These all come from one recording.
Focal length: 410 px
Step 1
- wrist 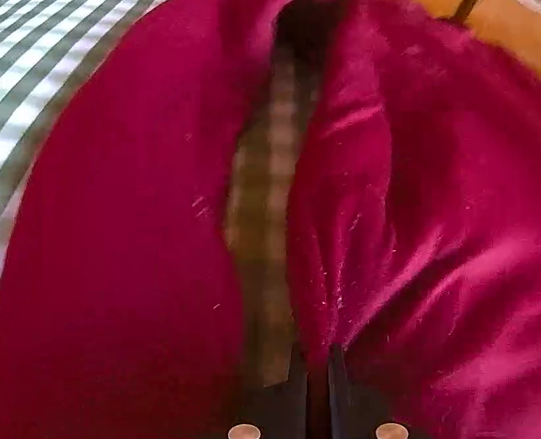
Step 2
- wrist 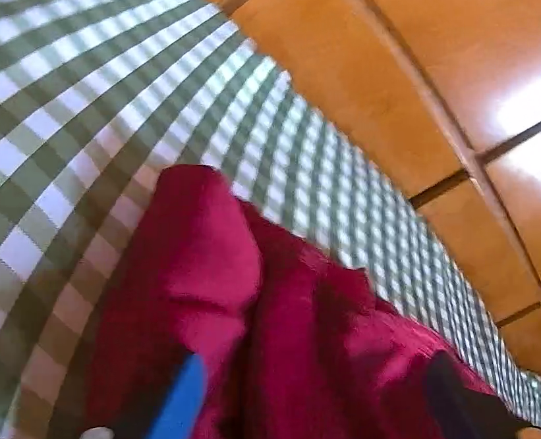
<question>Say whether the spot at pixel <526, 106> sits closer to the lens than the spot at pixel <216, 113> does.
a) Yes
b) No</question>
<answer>b</answer>
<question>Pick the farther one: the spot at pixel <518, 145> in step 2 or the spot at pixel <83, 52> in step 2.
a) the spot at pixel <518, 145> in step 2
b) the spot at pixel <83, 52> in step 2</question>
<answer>a</answer>
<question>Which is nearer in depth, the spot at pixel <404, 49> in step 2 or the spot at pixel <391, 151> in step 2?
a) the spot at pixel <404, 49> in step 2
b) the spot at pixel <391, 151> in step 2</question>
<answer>a</answer>
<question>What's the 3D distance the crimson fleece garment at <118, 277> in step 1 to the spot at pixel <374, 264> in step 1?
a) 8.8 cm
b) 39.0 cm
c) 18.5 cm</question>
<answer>a</answer>
